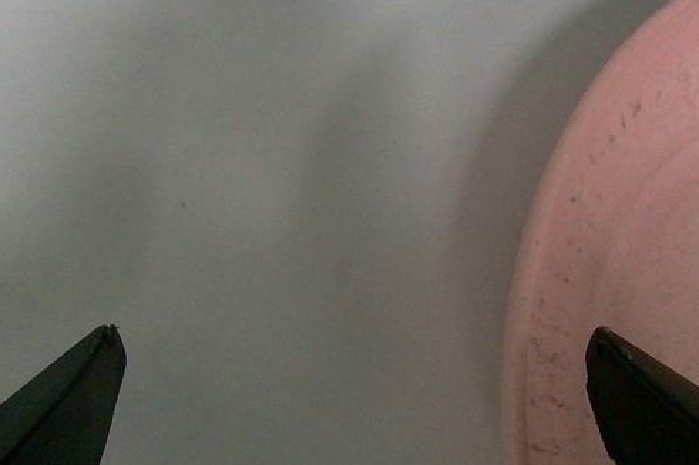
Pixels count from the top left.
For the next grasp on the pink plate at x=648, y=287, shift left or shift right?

right

